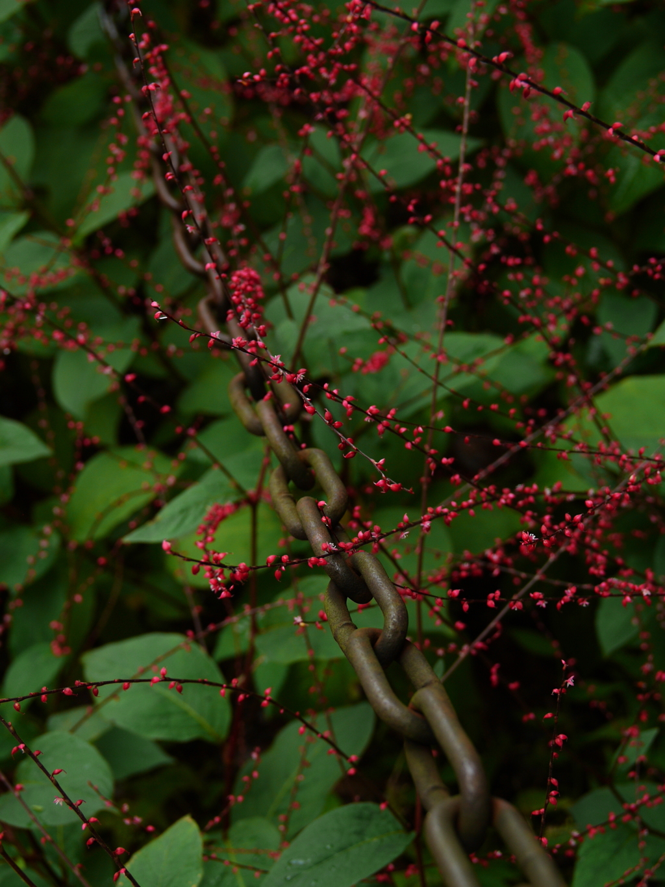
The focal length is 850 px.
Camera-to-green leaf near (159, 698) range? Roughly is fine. about 45 cm
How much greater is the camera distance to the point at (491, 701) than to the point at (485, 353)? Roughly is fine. about 12 cm
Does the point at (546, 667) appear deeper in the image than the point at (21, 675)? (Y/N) Y
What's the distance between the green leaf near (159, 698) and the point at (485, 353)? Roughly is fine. about 26 cm
